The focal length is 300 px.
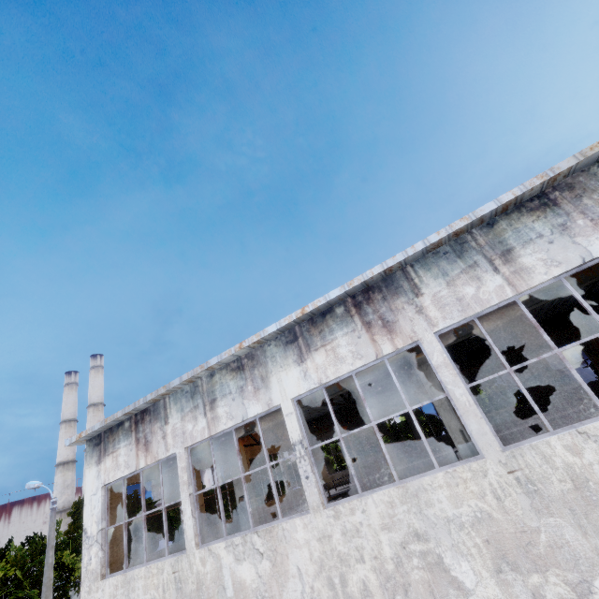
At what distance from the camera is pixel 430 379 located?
30.8 ft

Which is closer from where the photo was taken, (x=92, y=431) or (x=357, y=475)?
(x=92, y=431)

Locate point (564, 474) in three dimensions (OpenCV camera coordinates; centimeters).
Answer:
(471, 311, 531)

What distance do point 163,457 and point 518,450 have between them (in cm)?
977

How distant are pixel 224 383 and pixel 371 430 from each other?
2690cm

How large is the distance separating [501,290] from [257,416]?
7073mm

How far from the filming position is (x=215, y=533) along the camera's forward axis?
46.9ft

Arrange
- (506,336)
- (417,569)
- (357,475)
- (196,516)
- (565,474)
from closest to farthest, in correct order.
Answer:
(565,474), (417,569), (196,516), (357,475), (506,336)

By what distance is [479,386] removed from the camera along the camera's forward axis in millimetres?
28156

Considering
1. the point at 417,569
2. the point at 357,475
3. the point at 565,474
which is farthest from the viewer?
the point at 357,475

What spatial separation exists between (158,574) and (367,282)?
10.1 metres

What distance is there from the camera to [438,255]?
757 centimetres

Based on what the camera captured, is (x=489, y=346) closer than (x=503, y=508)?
No

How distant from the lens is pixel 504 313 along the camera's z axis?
9.00 meters

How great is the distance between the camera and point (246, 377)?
9.16 m

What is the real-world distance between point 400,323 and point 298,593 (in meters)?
6.56

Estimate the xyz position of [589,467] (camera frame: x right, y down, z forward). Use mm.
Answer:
(5032, 2919, 5203)

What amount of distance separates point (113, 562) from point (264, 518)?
8.92 meters

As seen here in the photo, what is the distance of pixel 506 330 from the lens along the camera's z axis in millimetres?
20234

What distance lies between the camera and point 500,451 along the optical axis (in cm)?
583

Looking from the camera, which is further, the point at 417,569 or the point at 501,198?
the point at 501,198

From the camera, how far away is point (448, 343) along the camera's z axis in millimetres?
9461

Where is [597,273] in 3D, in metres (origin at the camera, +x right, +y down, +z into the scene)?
(8.22, -0.71, 8.26)
